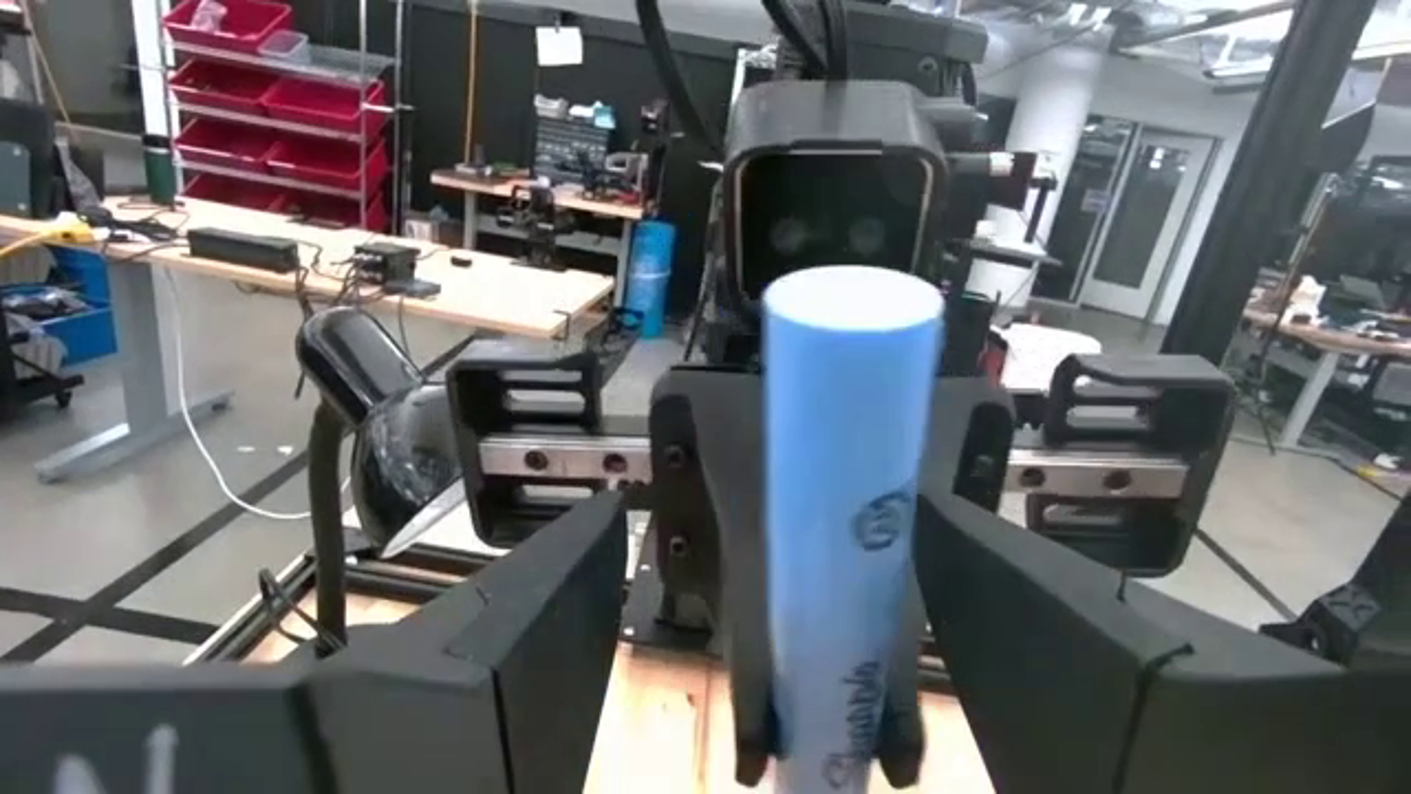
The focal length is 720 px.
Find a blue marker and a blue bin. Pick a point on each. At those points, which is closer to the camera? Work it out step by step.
Blue marker: at (849, 316), depth ~ 7.3 cm
Blue bin: at (653, 241), depth ~ 438.1 cm
Compare the depths: 7.3 < 438.1
Answer: blue marker
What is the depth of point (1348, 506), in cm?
388.9
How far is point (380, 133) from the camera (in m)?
4.39
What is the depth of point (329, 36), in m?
4.35
